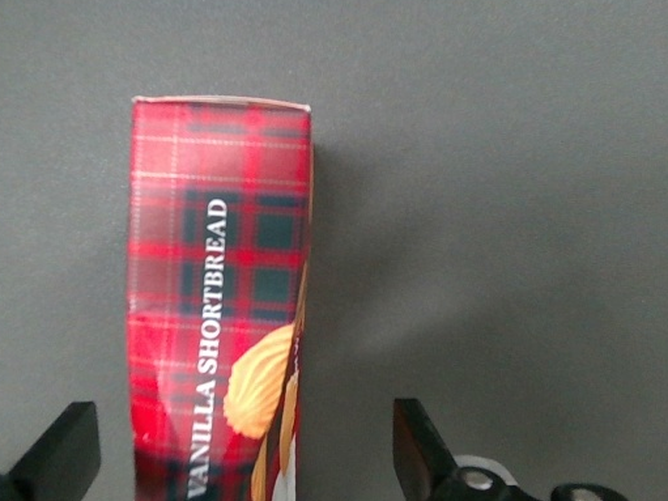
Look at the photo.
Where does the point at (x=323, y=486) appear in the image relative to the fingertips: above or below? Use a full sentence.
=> The point at (x=323, y=486) appears below the fingertips in the image.
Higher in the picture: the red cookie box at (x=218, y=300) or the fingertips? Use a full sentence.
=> The red cookie box at (x=218, y=300) is higher in the picture.
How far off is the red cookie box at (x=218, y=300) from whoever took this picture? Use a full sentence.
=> The estimated depth of the red cookie box at (x=218, y=300) from the camera is 106 mm.
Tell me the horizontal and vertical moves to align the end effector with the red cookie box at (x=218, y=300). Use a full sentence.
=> The lateral and vertical move bringing the gripper in line with the red cookie box at (x=218, y=300) is 1 mm to the left and 49 mm up.
